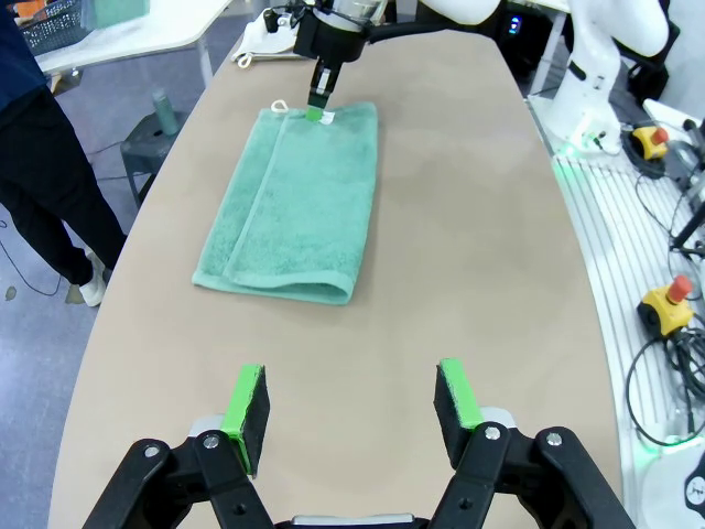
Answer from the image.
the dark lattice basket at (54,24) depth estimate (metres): 0.810
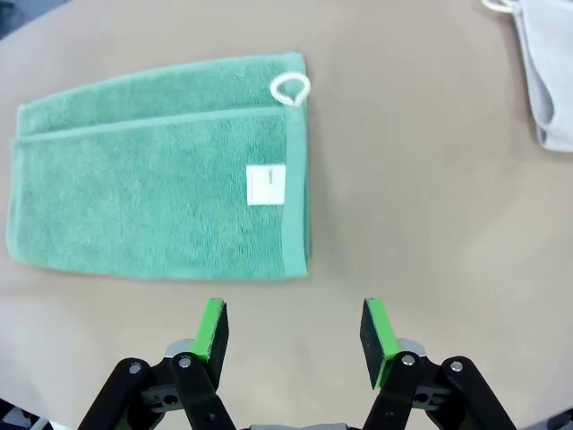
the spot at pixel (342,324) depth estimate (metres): 0.297
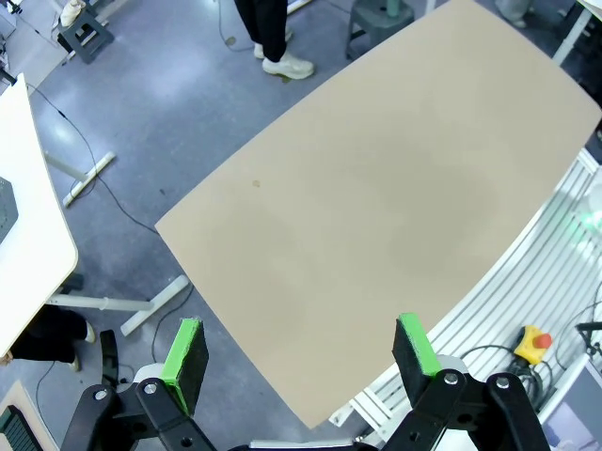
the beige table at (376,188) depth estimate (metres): 0.736
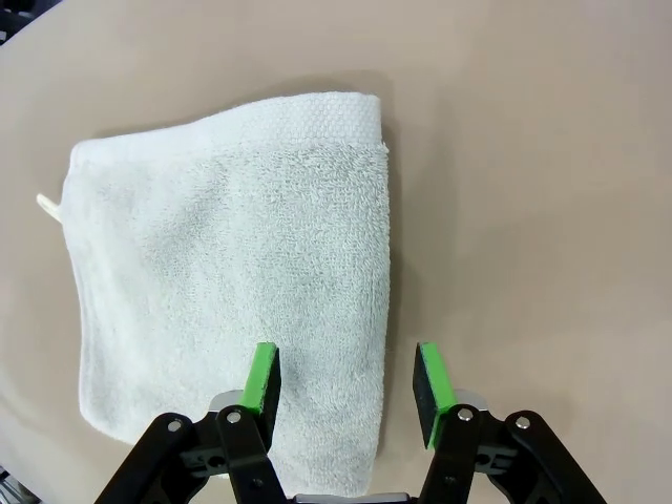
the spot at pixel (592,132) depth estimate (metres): 0.130
